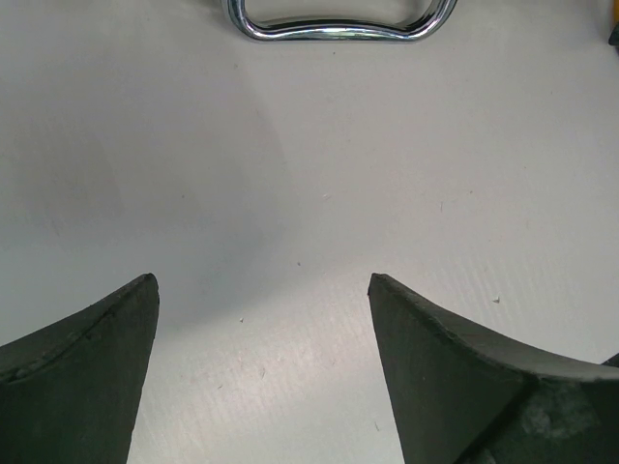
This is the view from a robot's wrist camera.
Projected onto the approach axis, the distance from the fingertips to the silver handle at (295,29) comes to 4.5in.
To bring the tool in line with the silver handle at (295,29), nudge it right.
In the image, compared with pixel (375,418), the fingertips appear higher.
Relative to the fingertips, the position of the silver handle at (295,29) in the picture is higher.
